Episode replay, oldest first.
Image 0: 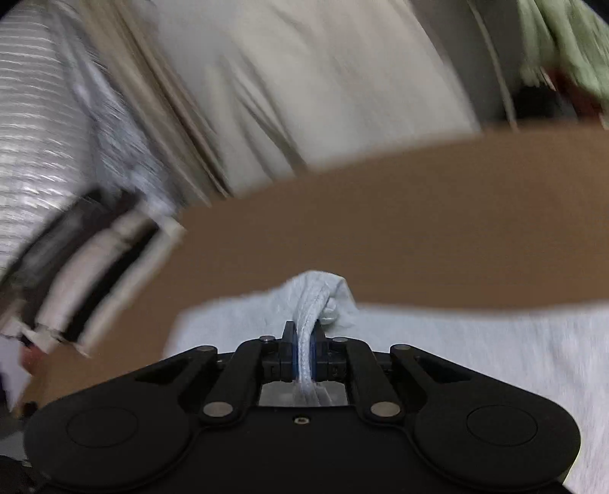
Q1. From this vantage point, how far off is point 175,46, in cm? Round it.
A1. About 106 cm.

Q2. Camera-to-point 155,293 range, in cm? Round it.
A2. About 51 cm.

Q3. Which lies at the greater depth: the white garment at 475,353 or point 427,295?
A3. Point 427,295.

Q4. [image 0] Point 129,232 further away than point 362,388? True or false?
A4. True.

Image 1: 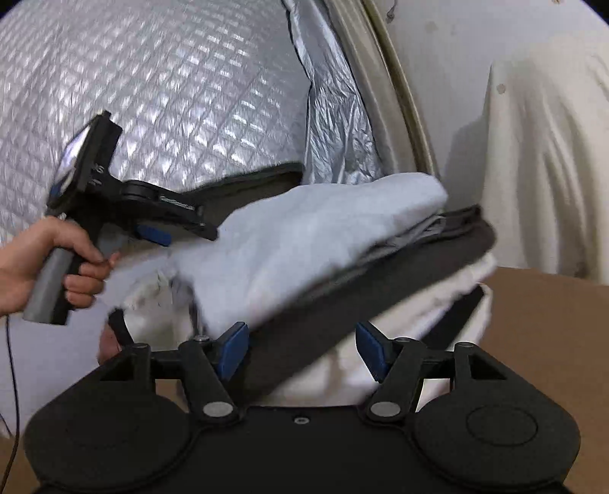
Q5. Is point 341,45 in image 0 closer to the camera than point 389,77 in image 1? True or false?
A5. True.

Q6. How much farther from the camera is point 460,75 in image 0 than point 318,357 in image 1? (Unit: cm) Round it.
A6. 34 cm.

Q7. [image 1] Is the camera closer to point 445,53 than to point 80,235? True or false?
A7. False.

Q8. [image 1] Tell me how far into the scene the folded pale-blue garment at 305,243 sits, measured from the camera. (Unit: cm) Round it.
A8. About 22 cm.

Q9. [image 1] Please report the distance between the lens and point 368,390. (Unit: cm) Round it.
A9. About 25 cm.

